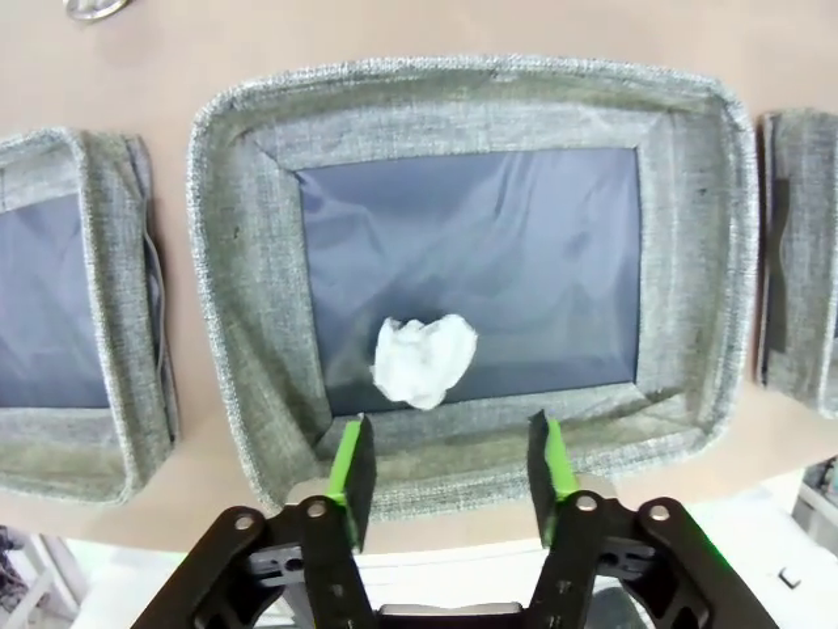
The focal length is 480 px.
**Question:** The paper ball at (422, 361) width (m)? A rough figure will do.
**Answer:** ~0.05 m

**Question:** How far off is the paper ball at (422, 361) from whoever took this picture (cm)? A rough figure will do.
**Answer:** ~28 cm

